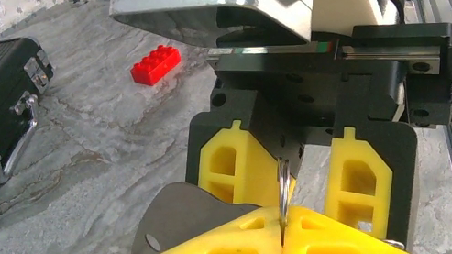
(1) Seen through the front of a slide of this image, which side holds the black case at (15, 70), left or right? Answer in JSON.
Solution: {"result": "left"}
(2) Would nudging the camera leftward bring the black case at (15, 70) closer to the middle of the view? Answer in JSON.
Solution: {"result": "yes"}
